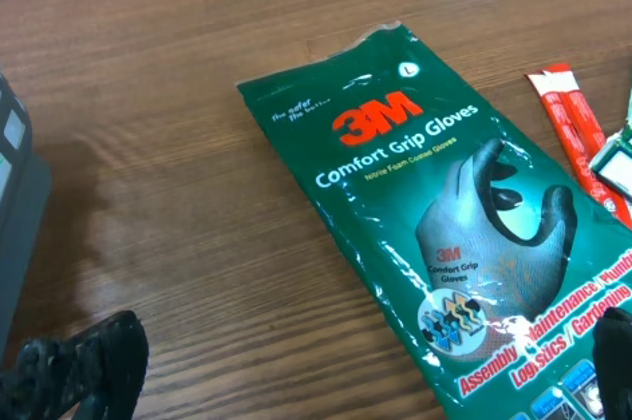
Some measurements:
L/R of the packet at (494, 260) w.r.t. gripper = Right
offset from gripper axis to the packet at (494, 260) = Right: 6.1 centimetres, down: 5.9 centimetres
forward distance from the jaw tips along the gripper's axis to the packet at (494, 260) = 10.6 centimetres
